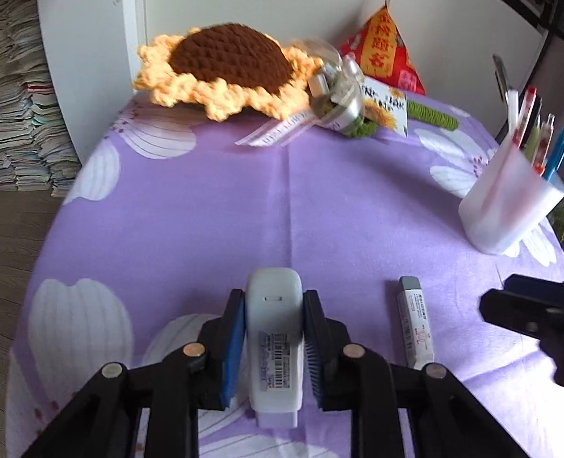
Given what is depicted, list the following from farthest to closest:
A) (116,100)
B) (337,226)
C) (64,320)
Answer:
(116,100), (337,226), (64,320)

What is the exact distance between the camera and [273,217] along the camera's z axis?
192 millimetres

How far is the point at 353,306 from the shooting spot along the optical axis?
159 mm

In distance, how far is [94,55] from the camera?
1.297 feet

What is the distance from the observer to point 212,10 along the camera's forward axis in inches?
16.48

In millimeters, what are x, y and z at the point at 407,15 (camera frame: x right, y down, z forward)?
(281, -475, 423)

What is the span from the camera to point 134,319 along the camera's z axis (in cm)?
13.3

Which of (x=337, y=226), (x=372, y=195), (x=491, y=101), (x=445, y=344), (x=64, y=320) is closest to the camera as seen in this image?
(x=64, y=320)

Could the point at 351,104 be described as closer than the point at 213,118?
No

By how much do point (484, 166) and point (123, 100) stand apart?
70.7 cm

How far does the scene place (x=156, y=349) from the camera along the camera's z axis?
4.95 inches

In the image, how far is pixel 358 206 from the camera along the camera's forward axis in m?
0.211

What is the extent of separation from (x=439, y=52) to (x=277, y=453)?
772mm

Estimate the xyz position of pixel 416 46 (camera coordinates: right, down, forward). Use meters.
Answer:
(0.319, -0.429, 0.483)

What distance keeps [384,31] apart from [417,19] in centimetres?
15.7

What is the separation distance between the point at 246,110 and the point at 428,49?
0.541m

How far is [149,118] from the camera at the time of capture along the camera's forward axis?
24.6cm

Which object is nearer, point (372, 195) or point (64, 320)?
point (64, 320)

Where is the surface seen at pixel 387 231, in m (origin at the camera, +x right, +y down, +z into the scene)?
(0.081, 0.001, 0.200)

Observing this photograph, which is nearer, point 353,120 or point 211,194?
point 211,194

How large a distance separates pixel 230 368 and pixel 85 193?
0.192 meters

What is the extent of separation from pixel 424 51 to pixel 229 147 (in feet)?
1.927

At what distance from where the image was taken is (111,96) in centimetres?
48.8
